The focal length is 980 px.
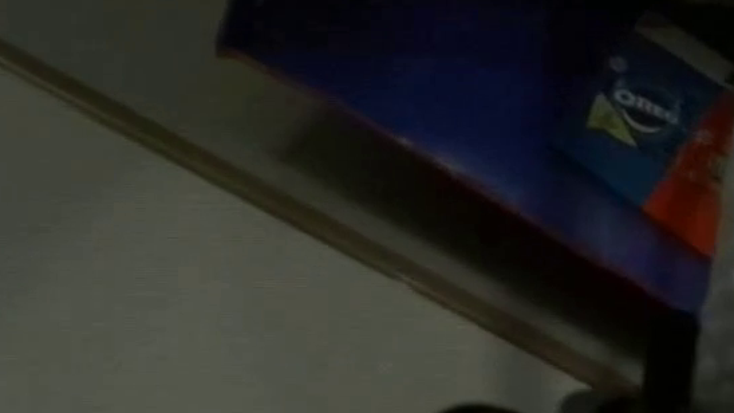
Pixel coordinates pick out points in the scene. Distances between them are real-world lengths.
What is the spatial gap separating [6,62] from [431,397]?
4.94 inches

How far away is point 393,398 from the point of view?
8.13 inches

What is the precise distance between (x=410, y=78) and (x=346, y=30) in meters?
0.018

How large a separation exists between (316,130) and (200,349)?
0.078 meters

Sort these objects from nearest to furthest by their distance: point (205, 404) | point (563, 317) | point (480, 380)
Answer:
point (205, 404), point (480, 380), point (563, 317)

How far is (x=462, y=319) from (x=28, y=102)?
0.358 ft

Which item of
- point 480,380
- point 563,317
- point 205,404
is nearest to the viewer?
point 205,404

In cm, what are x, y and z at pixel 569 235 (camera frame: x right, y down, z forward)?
(4.4, 0.6, 21.0)

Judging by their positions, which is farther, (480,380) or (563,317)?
(563,317)

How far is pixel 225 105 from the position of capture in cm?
25.6

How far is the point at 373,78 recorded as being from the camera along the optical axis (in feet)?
0.720

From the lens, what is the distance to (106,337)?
0.648 feet

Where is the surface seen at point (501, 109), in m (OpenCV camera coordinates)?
(0.031, -0.022, 0.221)

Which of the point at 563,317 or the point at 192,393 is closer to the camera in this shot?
the point at 192,393

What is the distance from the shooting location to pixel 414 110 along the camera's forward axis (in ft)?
0.715

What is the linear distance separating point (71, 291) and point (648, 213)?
0.121 m

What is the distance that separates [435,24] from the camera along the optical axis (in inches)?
9.07

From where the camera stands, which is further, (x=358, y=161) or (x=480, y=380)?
(x=358, y=161)

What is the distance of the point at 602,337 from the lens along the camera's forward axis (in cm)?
23.6

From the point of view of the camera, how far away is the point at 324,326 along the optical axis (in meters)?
0.215

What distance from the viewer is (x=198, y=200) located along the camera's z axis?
231 mm

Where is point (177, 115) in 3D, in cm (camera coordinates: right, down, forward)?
(-4.4, -2.2, 24.8)
